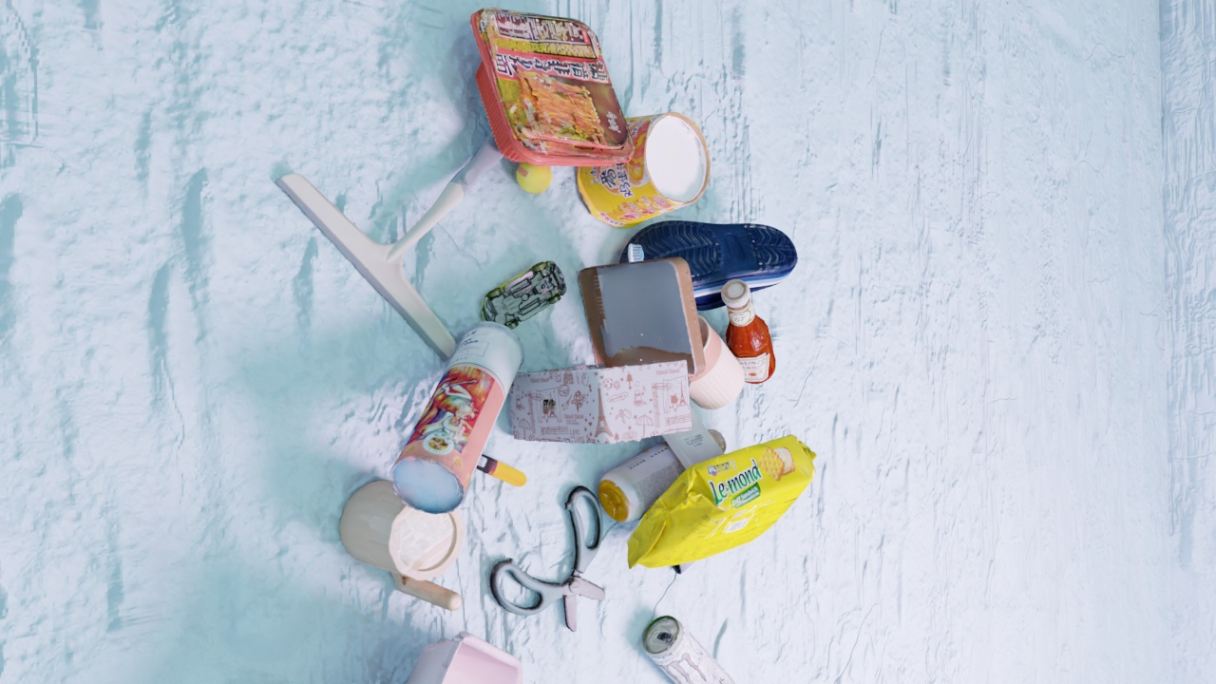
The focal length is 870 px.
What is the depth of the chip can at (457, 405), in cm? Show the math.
Edge pixels: (496, 323), (416, 508)
Physical size parallel to the image plane ≈ 19.6 cm
Apparent size = √((496 − 416)² + (508 − 323)²) = 202 px
Distance from the camera = focal length × physical size ÷ apparent size = 870 × 19.6 ÷ 202 = 84.4 cm
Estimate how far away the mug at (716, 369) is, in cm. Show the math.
Edge pixels: (714, 330), (702, 408)
Physical size parallel to the image plane ≈ 10.1 cm
Apparent size = √((714 − 702)² + (408 − 330)²) = 79 px
Distance from the camera = focal length × physical size ÷ apparent size = 870 × 10.1 ÷ 79 = 111.2 cm
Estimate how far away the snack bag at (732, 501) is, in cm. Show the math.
Edge pixels: (628, 539), (814, 470)
Physical size parallel to the image plane ≈ 24.3 cm
Apparent size = √((814 − 628)² + (539 − 470)²) = 198 px
Distance from the camera = focal length × physical size ÷ apparent size = 870 × 24.3 ÷ 198 = 106.8 cm
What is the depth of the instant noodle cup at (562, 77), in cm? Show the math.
Edge pixels: (471, 15), (628, 157)
Physical size parallel to the image plane ≈ 23.0 cm
Apparent size = √((628 − 471)² + (157 − 15)²) = 212 px
Distance from the camera = focal length × physical size ÷ apparent size = 870 × 23.0 ÷ 212 = 94.4 cm
